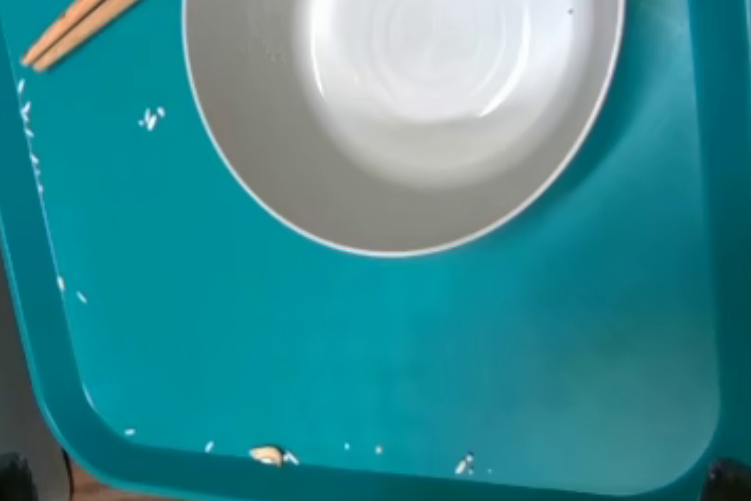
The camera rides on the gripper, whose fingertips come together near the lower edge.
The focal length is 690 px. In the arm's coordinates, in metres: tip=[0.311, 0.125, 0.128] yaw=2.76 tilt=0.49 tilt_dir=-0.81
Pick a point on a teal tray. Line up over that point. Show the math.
Teal tray: pixel (561, 349)
Where the gripper would land: (553, 268)
Gap right in the picture ≈ 0.005 m
Gap up in the picture ≈ -0.026 m
Picture right, in the arm's axes = (cos(yaw), sin(yaw)) = (cos(2.76), sin(2.76)) = (-0.928, 0.372)
Picture up, in the arm's axes = (-sin(yaw), cos(yaw)) = (-0.372, -0.928)
Move = gap right · picture right + gap up · picture up = 0.005 · (-0.928, 0.372) + (-0.026) · (-0.372, -0.928) = (0.005, 0.026) m
Goal = tip + move = (0.311, 0.125) + (0.005, 0.026) = (0.316, 0.151) m
Length of the move = √(0.005² + 0.026²) = 0.026 m
Lined up already (within 0.02 m)? 0.026 ≥ 0.02, so no
